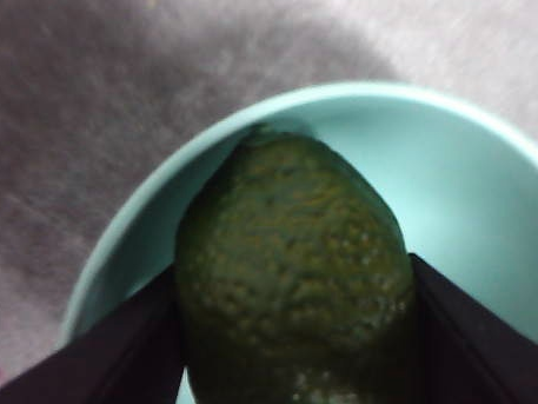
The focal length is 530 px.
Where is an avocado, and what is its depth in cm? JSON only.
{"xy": [294, 276], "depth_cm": 8.4}
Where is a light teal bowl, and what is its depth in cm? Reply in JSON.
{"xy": [485, 206], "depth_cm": 14.6}
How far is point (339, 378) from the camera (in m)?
0.082
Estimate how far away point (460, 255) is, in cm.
15.5
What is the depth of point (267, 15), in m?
0.163
